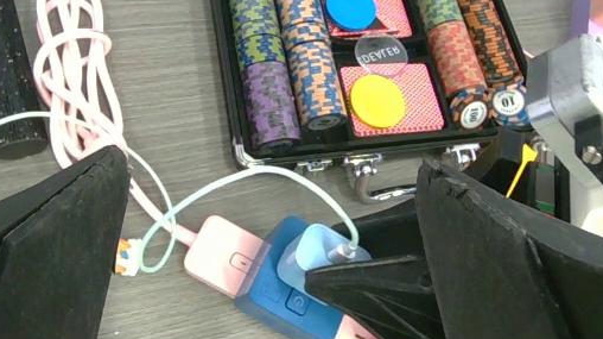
Measured against the pink power strip near (222, 252) and the light-blue plug, the gripper tips sit closer to the light-blue plug.
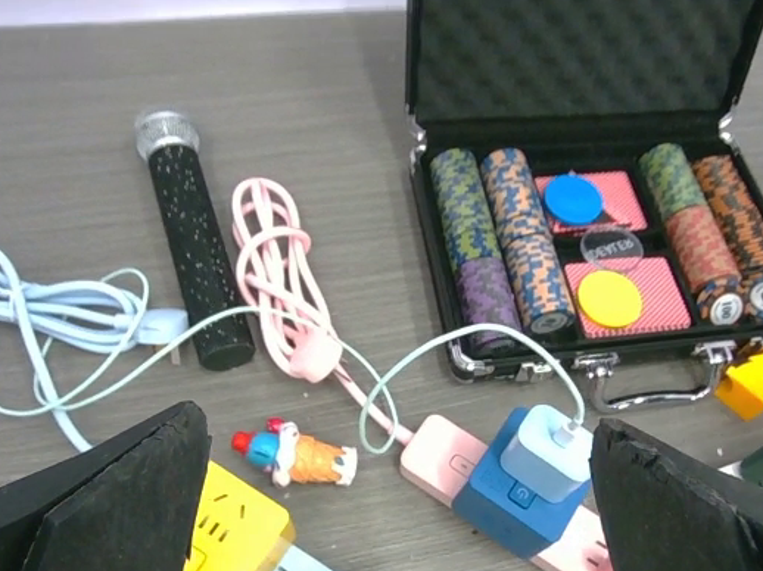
Measured against the pink power strip and the yellow cube adapter near (242, 530), the gripper tips sit closer to the yellow cube adapter.
